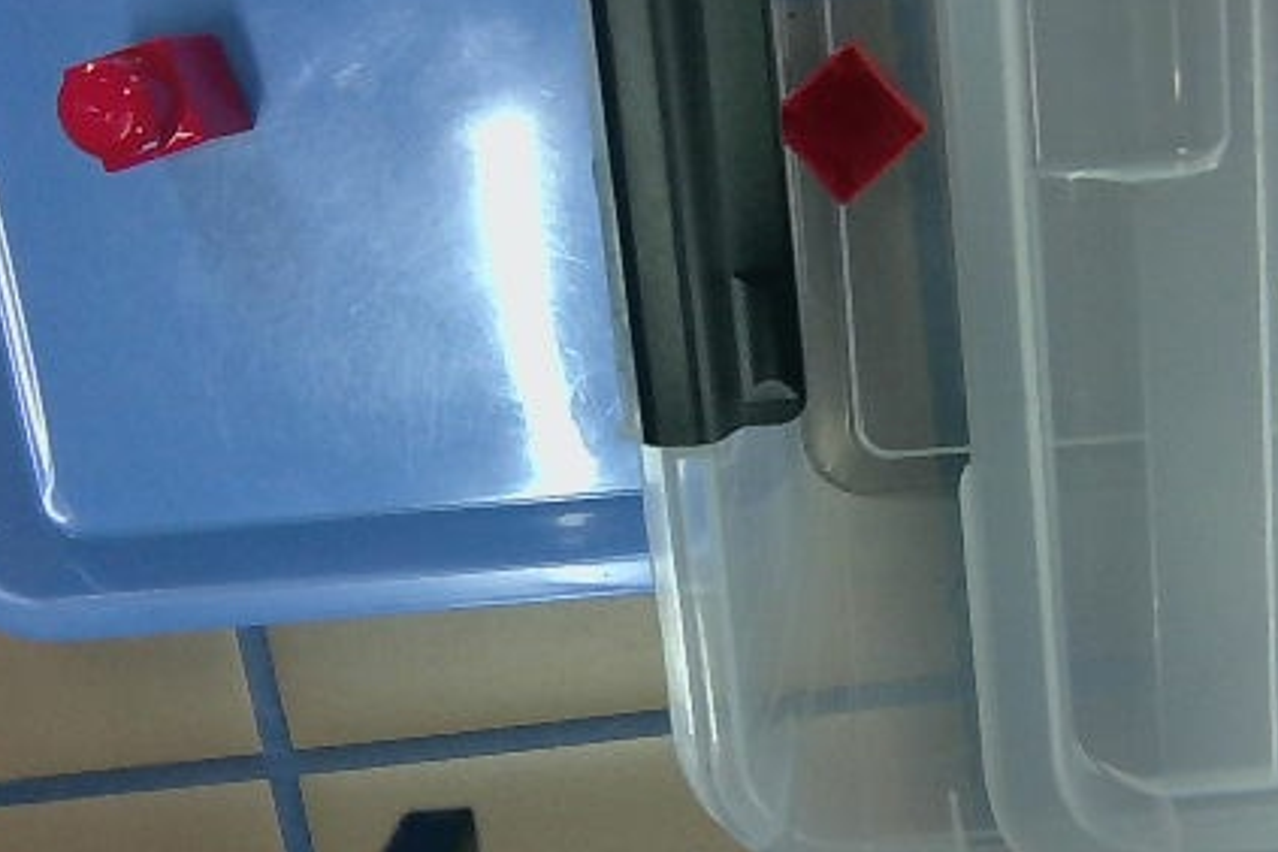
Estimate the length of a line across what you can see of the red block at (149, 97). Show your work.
True size ≈ 3.1 cm
Opposite edges: (133, 45), (168, 155)
Size in pixels = √((168 - 133)² + (155 - 45)²) = 115 px
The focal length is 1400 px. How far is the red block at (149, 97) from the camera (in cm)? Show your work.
Distance from the camera = focal length · true size / size in pixels = 1400 · 3.1 / 115 = 37.7 cm
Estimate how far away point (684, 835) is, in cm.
48.4
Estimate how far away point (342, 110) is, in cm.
42.7
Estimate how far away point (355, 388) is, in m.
0.45
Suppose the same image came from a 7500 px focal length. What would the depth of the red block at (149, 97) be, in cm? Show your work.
Distance from the camera = focal length · true size / size in pixels = 7500 · 3.1 / 115 = 202.2 cm
